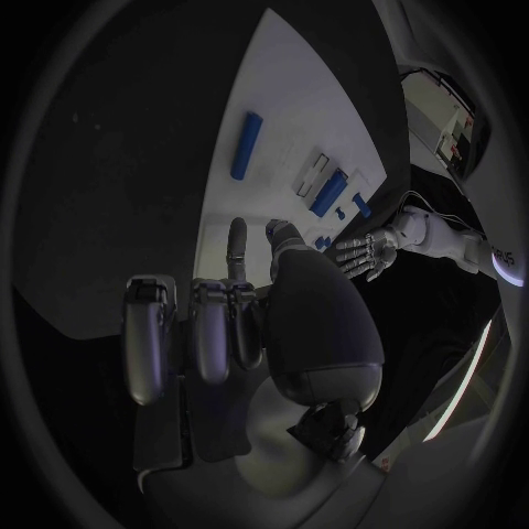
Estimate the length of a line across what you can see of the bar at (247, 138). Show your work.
Actual size ≈ 5.2 cm
Opposite edges: (236, 178), (255, 114)
Size in the image = √((255 - 236)² + (178 - 114)²) = 67 px
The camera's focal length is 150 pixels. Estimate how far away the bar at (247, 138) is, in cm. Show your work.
Distance = focal length × actual size / size in the image = 150 × 5.2 / 67 = 11.6 cm
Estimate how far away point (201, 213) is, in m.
0.178
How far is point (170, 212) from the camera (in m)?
0.155
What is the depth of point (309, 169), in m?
0.179
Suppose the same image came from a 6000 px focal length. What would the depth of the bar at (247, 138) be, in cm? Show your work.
Distance = focal length × actual size / size in the image = 6000 × 5.2 / 67 = 465.7 cm
